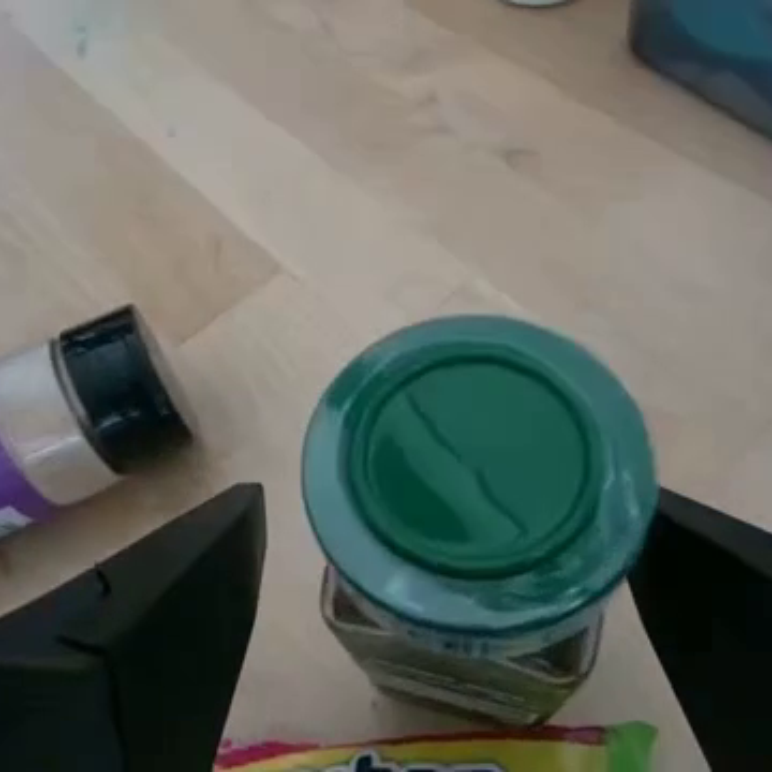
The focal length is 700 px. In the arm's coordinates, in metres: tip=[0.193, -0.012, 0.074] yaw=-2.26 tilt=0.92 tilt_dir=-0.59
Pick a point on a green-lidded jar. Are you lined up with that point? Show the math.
Green-lidded jar: pixel (481, 505)
Where the gripper would land if it went straight down: (439, 508)
Gap right in the picture ≈ 0.006 m
Gap up in the picture ≈ -0.012 m
Picture right, in the arm's axes = (cos(yaw), sin(yaw)) = (cos(-2.26), sin(-2.26)) = (-0.636, -0.772)
Picture up, in the arm's axes = (-sin(yaw), cos(yaw)) = (0.772, -0.636)
Move = gap right * picture right + gap up * picture up = 0.006 * (-0.636, -0.772) + (-0.012) * (0.772, -0.636) = (-0.013, 0.003) m
New position = tip + move = (0.193, -0.012) + (-0.013, 0.003) = (0.180, -0.009) m
Distance to move = sqrt((-0.013)^2 + 0.003^2) = 0.013 m
Lined up (within 0.02 m)? 0.013 < 0.02, so yes
